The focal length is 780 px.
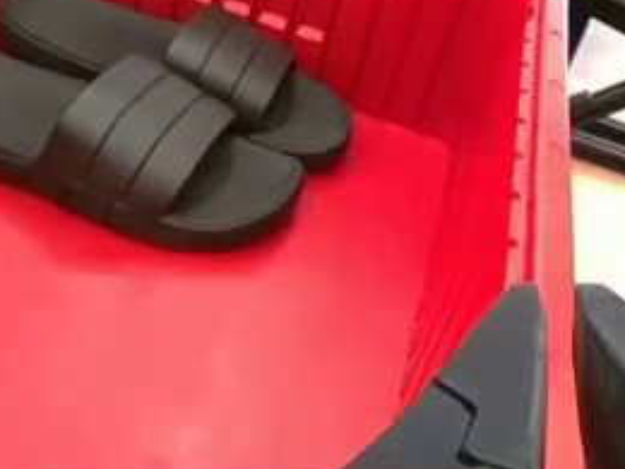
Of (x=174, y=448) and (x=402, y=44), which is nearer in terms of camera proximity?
(x=174, y=448)

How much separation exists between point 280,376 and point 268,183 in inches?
5.56

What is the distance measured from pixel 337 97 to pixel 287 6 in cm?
8.1

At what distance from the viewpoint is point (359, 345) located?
18.99 inches

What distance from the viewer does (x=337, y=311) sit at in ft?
1.64

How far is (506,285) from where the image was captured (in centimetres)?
28.1

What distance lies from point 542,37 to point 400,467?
16.26 inches

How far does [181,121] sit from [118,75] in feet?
0.16

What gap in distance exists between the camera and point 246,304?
491mm

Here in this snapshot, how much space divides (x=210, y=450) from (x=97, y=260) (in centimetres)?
14.1

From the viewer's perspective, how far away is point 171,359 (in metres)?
0.45

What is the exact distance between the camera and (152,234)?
1.646 feet

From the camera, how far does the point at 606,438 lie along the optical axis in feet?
0.27

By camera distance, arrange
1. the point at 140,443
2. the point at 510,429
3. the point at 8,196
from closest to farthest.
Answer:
the point at 510,429
the point at 140,443
the point at 8,196

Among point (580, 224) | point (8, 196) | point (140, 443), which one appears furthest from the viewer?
point (580, 224)

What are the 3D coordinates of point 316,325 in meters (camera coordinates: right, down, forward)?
(0.005, 0.055, 0.488)

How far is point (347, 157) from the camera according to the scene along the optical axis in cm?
61.4

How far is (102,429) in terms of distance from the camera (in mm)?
415

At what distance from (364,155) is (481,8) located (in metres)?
0.15

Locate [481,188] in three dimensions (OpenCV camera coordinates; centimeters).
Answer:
(9.1, -2.4, 41.2)

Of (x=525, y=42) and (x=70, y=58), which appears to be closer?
(x=525, y=42)

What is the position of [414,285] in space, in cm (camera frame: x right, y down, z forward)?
(7.0, 3.4, 53.0)

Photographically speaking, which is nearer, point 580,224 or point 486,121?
point 486,121
